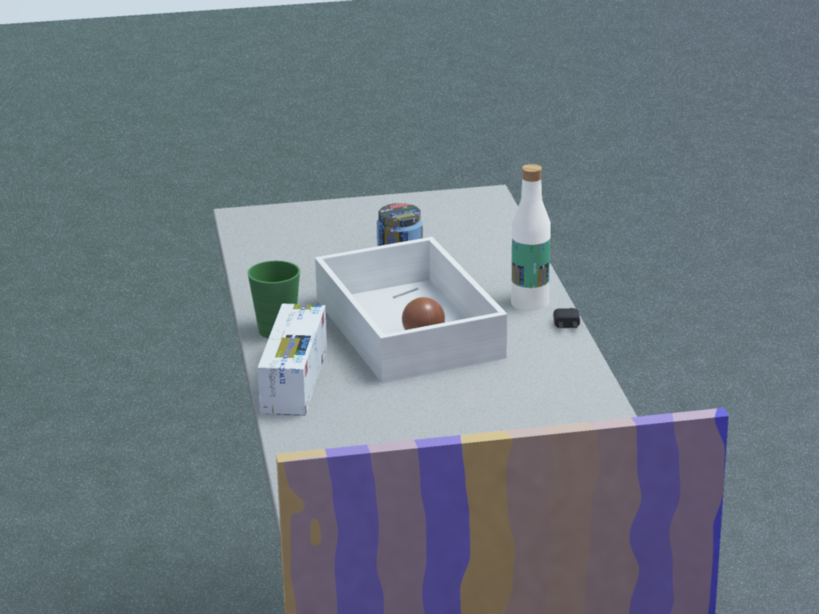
<question>What distance is the surface at (412,466) from the camera at?</question>
<answer>229 centimetres</answer>
<question>What's the camera depth reading for the ball at (422,313)?</question>
<answer>289 centimetres</answer>
<question>Estimate how far from the lens the bottle at (530,245) is.</question>
<answer>297 centimetres</answer>
